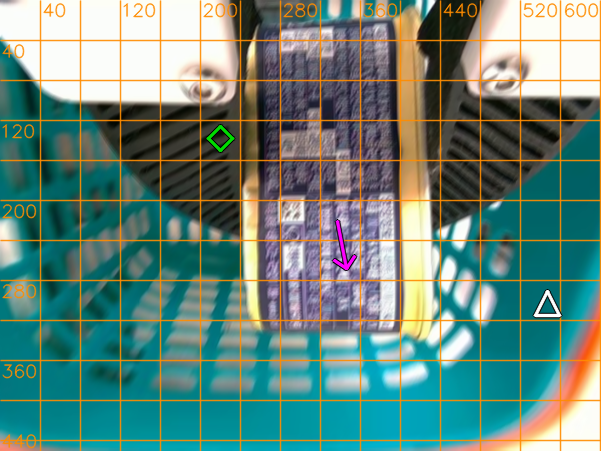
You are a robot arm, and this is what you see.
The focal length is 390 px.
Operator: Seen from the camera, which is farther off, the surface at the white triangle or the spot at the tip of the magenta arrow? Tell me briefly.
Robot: the surface at the white triangle
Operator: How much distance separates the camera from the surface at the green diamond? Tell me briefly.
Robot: 89 mm or so.
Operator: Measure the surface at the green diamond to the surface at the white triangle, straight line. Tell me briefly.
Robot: About 154 mm apart.
